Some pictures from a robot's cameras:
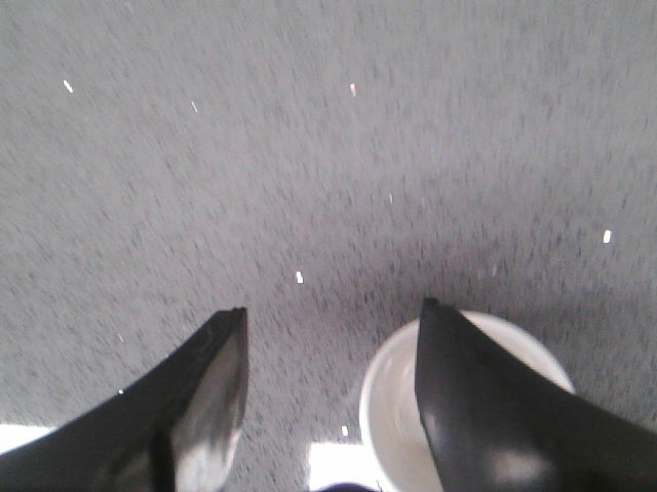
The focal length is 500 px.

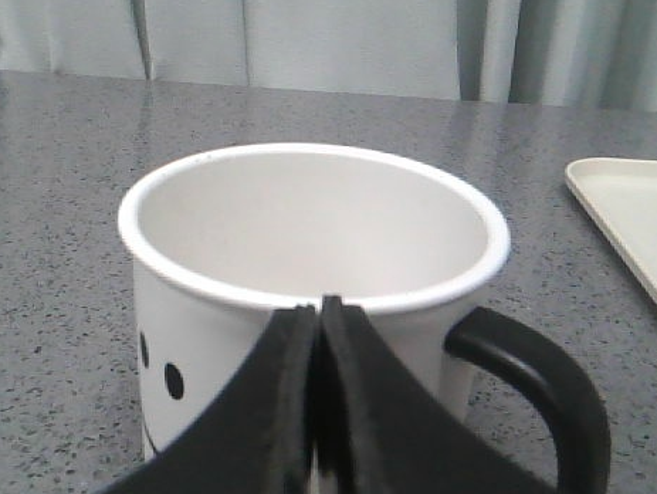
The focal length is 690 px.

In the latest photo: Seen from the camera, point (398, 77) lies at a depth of 60.6 cm.
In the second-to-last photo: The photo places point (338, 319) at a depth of 33.9 cm.
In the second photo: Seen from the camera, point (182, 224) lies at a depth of 19.5 cm.
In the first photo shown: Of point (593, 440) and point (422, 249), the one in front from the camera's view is point (593, 440).
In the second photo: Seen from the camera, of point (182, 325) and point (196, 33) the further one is point (196, 33).
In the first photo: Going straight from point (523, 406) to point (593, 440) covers 1.1 cm.
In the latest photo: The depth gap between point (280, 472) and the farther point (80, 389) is 17.4 cm.
